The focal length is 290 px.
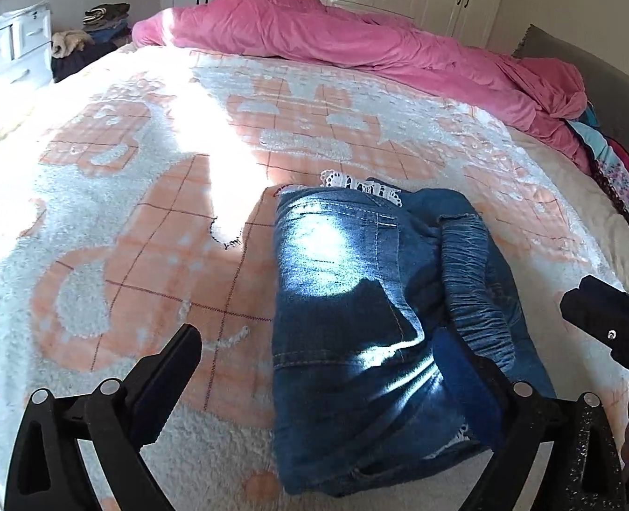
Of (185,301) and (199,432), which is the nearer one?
(199,432)

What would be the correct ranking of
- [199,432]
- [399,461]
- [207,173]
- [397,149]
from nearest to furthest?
[399,461]
[199,432]
[207,173]
[397,149]

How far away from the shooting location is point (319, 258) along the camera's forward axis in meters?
0.148

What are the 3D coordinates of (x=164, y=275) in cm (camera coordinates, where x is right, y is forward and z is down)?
(-10.0, 17.4, 1.3)

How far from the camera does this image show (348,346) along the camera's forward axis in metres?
0.117

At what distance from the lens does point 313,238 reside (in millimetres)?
156

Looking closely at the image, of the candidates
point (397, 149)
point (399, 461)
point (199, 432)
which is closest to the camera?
point (399, 461)

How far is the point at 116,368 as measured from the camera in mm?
127

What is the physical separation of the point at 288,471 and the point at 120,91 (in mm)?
564

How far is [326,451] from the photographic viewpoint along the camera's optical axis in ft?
0.301

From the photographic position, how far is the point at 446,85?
0.598m

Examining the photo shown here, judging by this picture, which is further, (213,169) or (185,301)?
(213,169)

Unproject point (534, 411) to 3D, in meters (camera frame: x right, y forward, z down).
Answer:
(0.057, 0.050, 0.041)

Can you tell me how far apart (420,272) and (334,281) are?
2.11 inches

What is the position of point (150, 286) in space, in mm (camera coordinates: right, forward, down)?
(-107, 165, 21)

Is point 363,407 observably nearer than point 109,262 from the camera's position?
Yes

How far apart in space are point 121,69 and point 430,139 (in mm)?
643

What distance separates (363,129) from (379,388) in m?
0.343

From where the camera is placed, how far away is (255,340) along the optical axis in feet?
0.520

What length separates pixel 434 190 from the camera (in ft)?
0.814

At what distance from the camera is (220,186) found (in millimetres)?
239

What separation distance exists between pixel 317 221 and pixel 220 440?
5.20 inches

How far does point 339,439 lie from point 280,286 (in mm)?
76
